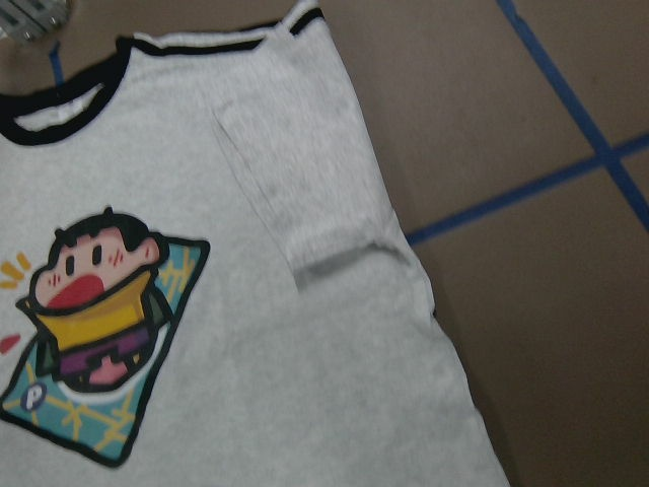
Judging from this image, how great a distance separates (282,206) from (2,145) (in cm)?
31.4

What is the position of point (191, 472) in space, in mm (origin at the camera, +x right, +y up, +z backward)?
(-93, -159, -324)

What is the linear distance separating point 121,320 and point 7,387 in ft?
0.380

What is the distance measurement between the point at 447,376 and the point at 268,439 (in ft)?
0.418

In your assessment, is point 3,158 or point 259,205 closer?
point 259,205

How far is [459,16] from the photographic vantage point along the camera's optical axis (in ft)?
1.221

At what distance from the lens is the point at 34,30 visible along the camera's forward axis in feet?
1.602

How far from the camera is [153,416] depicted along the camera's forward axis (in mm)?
344

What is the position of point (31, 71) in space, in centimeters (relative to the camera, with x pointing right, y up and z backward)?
(-30.8, 17.9, -49.0)

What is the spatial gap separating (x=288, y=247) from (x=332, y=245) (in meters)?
0.034

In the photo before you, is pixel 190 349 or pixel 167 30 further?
pixel 167 30

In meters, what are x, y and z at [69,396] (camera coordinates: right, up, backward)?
(-0.202, -0.122, -0.369)

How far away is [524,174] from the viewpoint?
0.324 meters

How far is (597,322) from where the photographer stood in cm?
28.7

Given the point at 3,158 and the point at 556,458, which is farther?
the point at 3,158

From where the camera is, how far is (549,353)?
0.950 feet

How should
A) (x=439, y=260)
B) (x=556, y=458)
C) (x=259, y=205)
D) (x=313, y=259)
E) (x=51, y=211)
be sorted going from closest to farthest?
(x=556, y=458) < (x=439, y=260) < (x=313, y=259) < (x=259, y=205) < (x=51, y=211)

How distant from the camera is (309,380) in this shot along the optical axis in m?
0.322

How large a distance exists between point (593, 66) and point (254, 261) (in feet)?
0.930

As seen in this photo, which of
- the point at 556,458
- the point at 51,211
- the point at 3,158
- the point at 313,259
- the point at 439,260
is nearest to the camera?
the point at 556,458

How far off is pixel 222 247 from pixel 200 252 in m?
0.020

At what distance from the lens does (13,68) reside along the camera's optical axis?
49.9 cm

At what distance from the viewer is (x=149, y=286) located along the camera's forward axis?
379 mm
